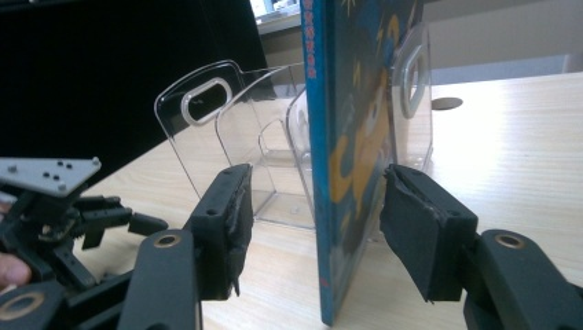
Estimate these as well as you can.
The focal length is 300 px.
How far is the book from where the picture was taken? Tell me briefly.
Close to 14.3 cm.
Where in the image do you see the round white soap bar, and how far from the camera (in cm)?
I don't see a round white soap bar.
